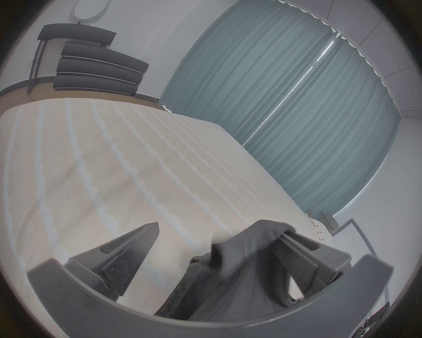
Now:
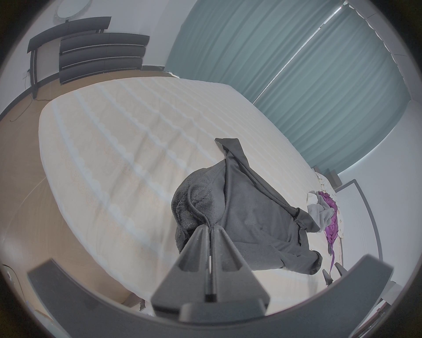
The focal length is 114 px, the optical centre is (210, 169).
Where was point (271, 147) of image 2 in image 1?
[266, 205]
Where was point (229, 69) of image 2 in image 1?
[221, 109]
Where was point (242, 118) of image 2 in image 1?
[229, 165]
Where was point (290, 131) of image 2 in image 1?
[283, 174]
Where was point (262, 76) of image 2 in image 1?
[254, 116]
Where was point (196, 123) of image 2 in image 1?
[140, 182]
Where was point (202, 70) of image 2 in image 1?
[195, 107]
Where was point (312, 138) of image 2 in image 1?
[305, 181]
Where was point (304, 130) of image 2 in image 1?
[297, 173]
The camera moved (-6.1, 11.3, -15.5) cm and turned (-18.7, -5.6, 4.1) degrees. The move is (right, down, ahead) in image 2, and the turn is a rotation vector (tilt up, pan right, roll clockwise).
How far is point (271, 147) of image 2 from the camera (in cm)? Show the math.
In image 1: (266, 205)
Lens distortion: too large to triangulate
Depth by eye: about 60.2 cm
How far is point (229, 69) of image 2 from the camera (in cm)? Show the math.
In image 1: (221, 109)
Lens distortion: too large to triangulate
Depth by eye: about 121.1 cm
